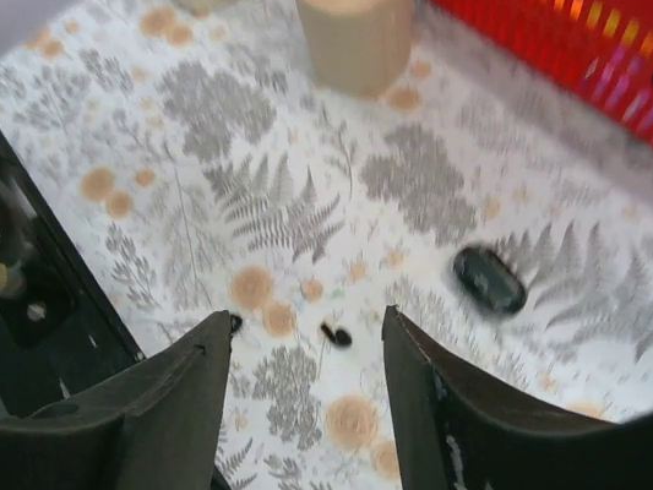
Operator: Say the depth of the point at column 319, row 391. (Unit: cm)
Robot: 39.7 centimeters
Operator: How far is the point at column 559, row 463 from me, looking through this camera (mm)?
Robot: 47 millimeters
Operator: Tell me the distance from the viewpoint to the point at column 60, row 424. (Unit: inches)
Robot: 2.4 inches
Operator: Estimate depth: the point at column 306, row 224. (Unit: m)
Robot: 0.452 meters
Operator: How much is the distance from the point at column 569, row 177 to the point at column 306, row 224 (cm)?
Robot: 23.7 centimeters
